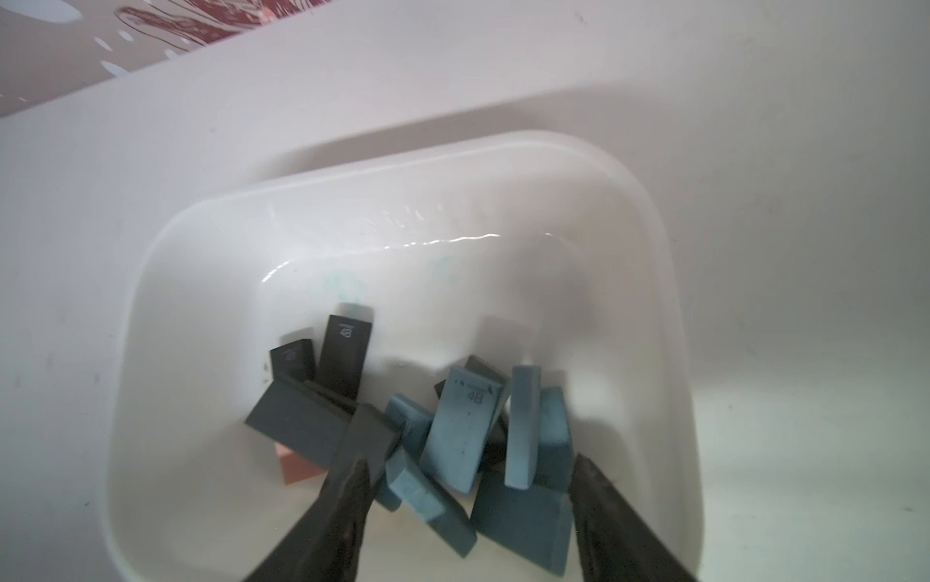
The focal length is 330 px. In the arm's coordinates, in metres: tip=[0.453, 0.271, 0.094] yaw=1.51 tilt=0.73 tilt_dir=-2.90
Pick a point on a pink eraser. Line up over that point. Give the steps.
Pink eraser: pixel (298, 469)
Going straight down, the gripper lands at: (504, 432)
Gap right in the image ≈ -0.112 m
Gap up in the image ≈ -0.023 m
Image right, in the arm's axes = (cos(yaw), sin(yaw)) = (cos(1.51), sin(1.51)) = (0.061, 0.998)
Image up, in the arm's axes = (-sin(yaw), cos(yaw)) = (-0.998, 0.061)
Move = gap right × image right + gap up × image up = -0.112 × (0.061, 0.998) + (-0.023) × (-0.998, 0.061) = (0.016, -0.113) m
Target = tip + move = (0.453, 0.271) + (0.016, -0.113) = (0.469, 0.158) m
Distance to move = √(0.016² + (-0.113)²) = 0.114 m
Already lined up (within 0.02 m)? 0.114 ≥ 0.02, so no
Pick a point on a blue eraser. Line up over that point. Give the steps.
Blue eraser: pixel (431, 502)
Going straight down, the gripper lands at: (504, 432)
Gap right in the image ≈ -0.026 m
Gap up in the image ≈ -0.022 m
Image right, in the arm's axes = (cos(yaw), sin(yaw)) = (cos(1.51), sin(1.51)) = (0.061, 0.998)
Image up, in the arm's axes = (-sin(yaw), cos(yaw)) = (-0.998, 0.061)
Move = gap right × image right + gap up × image up = -0.026 × (0.061, 0.998) + (-0.022) × (-0.998, 0.061) = (0.020, -0.027) m
Target = tip + move = (0.453, 0.271) + (0.020, -0.027) = (0.473, 0.244) m
Distance to move = √(0.020² + (-0.027)²) = 0.034 m
Already lined up (within 0.02 m)? 0.034 ≥ 0.02, so no
